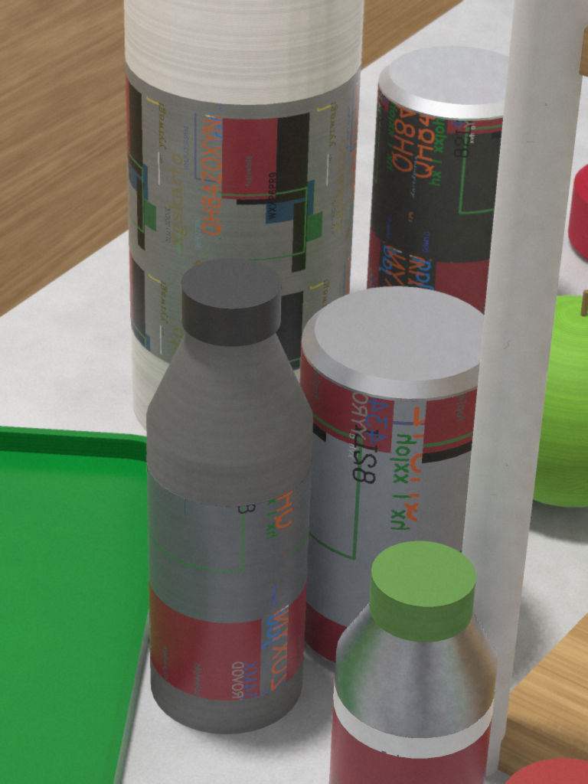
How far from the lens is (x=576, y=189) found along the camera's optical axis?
918 mm

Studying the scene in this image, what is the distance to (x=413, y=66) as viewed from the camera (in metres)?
0.808

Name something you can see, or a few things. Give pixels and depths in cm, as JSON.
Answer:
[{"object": "can", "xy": [383, 439], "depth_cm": 61.7}]

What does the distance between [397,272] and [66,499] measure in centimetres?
17.6

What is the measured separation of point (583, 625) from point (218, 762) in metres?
0.139

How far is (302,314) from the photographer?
2.466ft

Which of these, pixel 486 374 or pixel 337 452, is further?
pixel 337 452

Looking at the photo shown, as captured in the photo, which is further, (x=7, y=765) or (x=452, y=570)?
(x=7, y=765)

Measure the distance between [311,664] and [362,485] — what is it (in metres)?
0.084

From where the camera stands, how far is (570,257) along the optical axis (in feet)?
3.041

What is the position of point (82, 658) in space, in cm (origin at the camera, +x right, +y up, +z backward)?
(-7.3, -9.2, -67.5)

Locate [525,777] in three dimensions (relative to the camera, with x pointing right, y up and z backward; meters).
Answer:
(0.047, -0.078, -0.396)

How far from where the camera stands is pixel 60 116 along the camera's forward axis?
1.300 metres

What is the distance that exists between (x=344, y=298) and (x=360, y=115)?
0.417 meters

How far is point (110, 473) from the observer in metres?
0.766

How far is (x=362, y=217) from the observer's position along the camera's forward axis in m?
0.955

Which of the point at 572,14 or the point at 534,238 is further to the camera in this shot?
the point at 534,238

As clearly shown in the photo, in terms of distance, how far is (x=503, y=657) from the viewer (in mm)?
611
